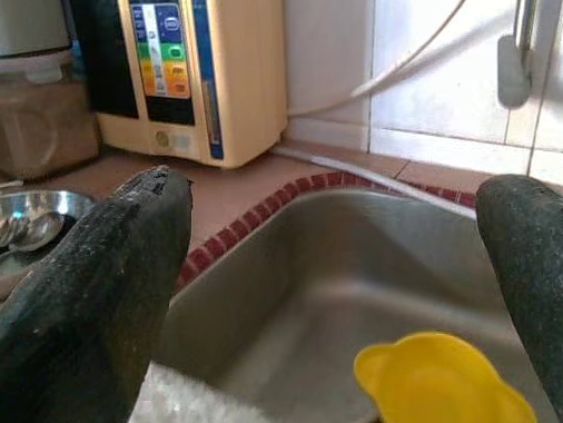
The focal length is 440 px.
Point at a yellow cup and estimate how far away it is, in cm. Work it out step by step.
Position in the image: (444, 396)
Edge pixels: (358, 384), (507, 384)
Apparent span = 507 - 358 = 149 px
Real span: about 13.2 cm
Distance from the camera = focal length * real span / apparent span = 440 * 13.2 / 149 = 39.0 cm
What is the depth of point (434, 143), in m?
0.543
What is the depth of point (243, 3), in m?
0.462
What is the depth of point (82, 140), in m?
0.556
